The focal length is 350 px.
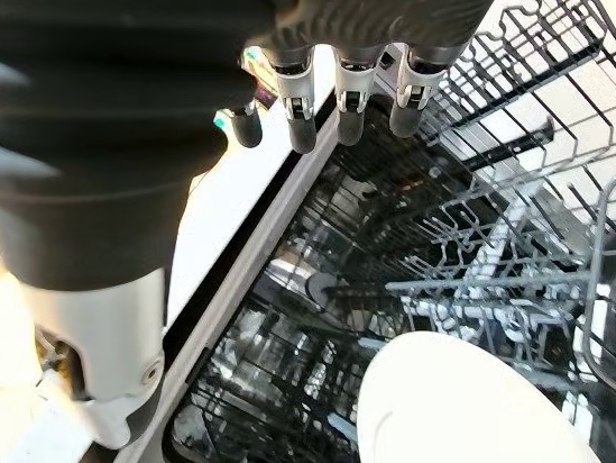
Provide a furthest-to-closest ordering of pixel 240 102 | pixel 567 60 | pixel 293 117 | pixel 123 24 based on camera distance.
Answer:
pixel 567 60 > pixel 293 117 > pixel 240 102 > pixel 123 24

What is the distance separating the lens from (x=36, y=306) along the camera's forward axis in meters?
0.070

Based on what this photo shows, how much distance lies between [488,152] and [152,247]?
21.96 inches

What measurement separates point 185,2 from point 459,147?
0.564m

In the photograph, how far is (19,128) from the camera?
0.047 meters

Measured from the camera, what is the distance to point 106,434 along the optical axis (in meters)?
0.104

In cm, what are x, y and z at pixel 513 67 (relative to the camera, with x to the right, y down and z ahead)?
(25.4, -20.2, 44.5)

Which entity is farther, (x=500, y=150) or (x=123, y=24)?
(x=500, y=150)

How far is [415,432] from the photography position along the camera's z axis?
0.240 meters

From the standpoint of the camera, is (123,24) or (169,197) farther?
(169,197)

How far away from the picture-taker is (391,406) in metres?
0.260

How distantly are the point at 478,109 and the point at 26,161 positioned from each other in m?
0.548

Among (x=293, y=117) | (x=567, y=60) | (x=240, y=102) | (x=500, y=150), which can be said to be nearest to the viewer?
(x=240, y=102)

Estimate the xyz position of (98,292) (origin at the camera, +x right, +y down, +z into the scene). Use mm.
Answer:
(-42, 12, 70)

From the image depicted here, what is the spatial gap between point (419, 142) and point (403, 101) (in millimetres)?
431

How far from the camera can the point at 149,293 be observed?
0.268 feet

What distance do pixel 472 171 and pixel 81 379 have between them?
0.570 meters

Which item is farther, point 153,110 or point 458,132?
point 458,132

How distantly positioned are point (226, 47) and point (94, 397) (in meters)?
0.091

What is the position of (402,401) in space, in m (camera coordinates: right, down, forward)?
(0.068, 0.122, 0.255)

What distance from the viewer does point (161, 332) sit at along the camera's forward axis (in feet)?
0.319

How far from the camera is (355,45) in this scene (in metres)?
0.090

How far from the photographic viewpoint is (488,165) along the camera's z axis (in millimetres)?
535
